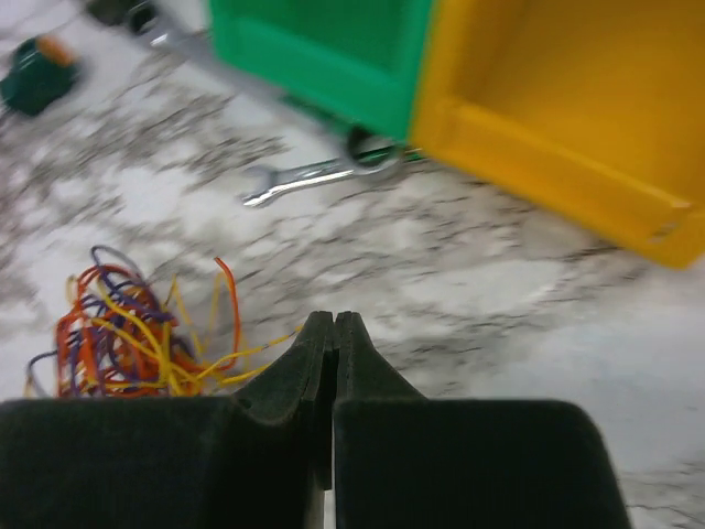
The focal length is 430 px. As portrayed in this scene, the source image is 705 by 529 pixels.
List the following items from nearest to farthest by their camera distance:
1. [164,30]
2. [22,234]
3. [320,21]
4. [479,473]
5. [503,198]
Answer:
[479,473] < [503,198] < [320,21] < [164,30] < [22,234]

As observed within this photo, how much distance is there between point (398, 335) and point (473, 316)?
0.038 meters

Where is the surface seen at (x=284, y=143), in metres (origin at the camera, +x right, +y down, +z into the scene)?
(-0.042, -0.073, 0.257)

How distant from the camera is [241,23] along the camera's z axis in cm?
20.9

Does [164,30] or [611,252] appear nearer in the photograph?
[611,252]

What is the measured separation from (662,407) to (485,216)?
0.113 m

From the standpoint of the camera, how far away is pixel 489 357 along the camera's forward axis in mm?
205

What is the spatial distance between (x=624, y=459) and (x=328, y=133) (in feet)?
0.681

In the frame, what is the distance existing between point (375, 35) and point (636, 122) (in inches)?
5.40

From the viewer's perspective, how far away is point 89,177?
298 millimetres

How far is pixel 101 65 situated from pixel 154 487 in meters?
0.369

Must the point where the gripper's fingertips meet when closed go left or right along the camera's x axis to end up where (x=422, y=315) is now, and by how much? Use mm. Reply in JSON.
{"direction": "right", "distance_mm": 40}

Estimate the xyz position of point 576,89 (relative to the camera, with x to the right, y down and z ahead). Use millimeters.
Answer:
(104, -83, 201)

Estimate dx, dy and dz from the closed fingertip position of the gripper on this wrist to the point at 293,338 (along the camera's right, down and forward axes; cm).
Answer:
(-2.8, 2.0, 8.6)

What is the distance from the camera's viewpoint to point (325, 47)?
0.195 meters

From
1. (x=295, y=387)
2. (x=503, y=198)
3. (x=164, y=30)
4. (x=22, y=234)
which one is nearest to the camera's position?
(x=295, y=387)

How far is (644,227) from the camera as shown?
160mm

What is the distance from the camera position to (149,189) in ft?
0.923

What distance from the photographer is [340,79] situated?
0.195m

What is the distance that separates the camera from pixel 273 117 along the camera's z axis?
0.859 feet

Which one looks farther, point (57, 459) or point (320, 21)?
point (320, 21)

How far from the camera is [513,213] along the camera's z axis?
0.697 feet

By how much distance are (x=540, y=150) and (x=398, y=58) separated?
2.60 inches

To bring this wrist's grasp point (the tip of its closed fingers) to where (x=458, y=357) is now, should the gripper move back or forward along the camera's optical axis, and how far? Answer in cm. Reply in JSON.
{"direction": "forward", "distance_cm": 6.0}

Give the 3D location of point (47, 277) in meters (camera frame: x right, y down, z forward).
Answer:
(-0.212, 0.007, 0.295)

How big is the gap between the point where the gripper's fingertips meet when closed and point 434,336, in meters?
0.081

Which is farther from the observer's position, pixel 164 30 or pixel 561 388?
pixel 164 30
